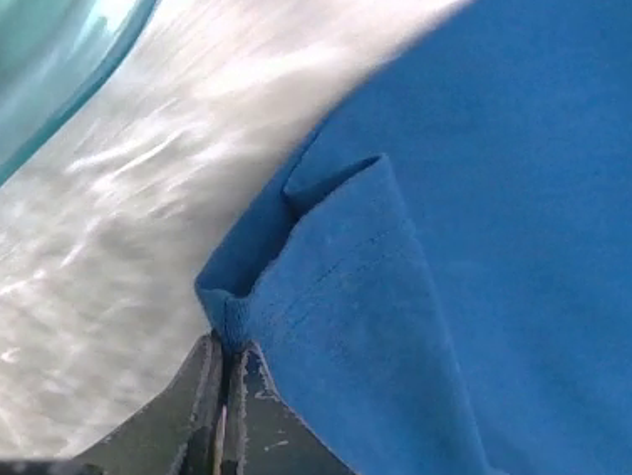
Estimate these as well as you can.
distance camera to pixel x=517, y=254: 28 centimetres
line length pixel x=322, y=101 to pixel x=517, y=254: 10 centimetres
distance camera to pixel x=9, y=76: 13 centimetres
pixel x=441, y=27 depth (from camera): 25 centimetres
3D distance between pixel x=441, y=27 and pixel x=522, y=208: 8 centimetres
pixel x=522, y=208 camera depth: 27 centimetres
